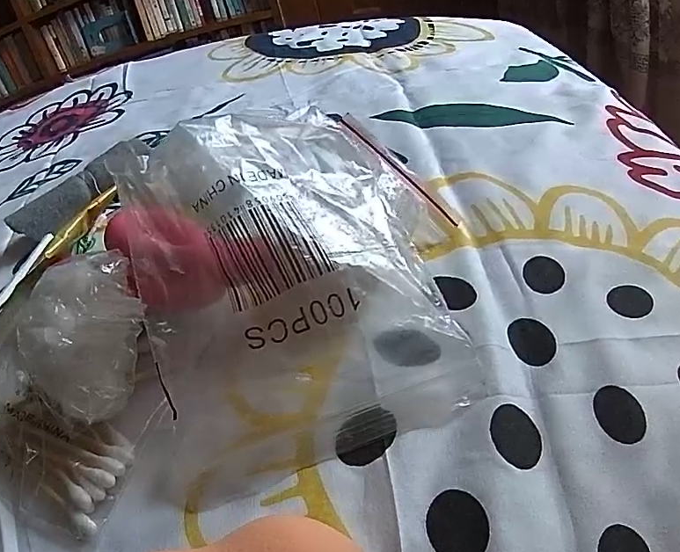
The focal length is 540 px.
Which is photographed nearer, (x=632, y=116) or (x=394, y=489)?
(x=394, y=489)

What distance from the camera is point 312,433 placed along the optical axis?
5.92 inches

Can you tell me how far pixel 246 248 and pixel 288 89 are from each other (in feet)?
0.851

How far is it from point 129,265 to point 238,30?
179.8 centimetres

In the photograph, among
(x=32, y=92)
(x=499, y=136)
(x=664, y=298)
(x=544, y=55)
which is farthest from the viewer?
(x=32, y=92)

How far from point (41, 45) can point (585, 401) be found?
199.0 cm

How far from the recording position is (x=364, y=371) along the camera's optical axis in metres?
0.166

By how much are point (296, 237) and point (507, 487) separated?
0.283 feet

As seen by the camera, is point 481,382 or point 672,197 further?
point 672,197

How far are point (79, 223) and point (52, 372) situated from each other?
77 millimetres

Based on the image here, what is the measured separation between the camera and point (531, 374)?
159 mm

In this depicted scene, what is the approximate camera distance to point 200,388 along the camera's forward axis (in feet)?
0.465

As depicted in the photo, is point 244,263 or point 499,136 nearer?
point 244,263

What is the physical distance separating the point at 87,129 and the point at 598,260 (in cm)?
36.9

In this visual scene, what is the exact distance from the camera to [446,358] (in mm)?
166

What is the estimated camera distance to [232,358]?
0.144 m

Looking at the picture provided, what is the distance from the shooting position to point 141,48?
1.668 metres

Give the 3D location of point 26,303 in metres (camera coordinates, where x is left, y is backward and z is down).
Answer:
(0.095, -0.148, 0.004)

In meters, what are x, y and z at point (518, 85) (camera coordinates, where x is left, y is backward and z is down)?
(-0.123, -0.344, -0.136)

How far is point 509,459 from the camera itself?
137 mm

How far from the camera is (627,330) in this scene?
16.9 centimetres

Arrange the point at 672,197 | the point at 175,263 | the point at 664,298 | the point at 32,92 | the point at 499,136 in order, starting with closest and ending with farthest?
the point at 175,263, the point at 664,298, the point at 672,197, the point at 499,136, the point at 32,92

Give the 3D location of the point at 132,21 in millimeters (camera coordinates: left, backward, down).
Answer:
(640, -1630, -921)
